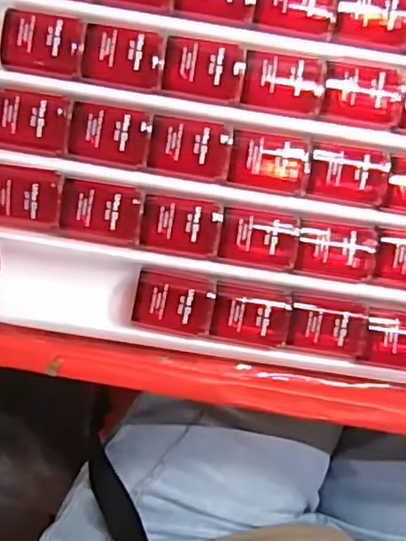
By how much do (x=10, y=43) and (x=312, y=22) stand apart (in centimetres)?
15.9

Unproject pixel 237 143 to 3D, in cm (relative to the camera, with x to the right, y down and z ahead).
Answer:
(1.8, -6.6, 33.5)

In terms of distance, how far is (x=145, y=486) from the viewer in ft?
1.349

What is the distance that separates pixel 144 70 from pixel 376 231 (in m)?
0.150

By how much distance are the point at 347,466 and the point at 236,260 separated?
216 millimetres

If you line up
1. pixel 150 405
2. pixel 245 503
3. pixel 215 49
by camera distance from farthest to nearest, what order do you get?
pixel 150 405 > pixel 245 503 > pixel 215 49

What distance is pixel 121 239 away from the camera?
1.096ft

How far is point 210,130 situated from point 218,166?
0.019 m

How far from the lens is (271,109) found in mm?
340

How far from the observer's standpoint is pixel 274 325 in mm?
337

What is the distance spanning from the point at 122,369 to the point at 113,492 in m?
0.111

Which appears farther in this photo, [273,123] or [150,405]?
[150,405]

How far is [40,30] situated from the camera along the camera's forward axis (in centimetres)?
32.5

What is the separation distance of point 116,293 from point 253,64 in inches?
5.60

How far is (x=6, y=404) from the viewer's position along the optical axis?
0.893 meters

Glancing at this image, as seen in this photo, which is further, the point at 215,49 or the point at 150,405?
the point at 150,405

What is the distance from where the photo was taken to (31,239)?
332mm

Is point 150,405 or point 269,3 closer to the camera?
point 269,3

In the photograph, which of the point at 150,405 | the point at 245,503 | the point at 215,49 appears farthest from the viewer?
the point at 150,405

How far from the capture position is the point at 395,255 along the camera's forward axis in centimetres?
34.1

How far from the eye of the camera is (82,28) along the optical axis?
0.330m

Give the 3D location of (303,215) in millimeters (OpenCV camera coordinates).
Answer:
(54, -29, 344)

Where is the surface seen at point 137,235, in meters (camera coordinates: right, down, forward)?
(-0.035, -0.018, 0.334)
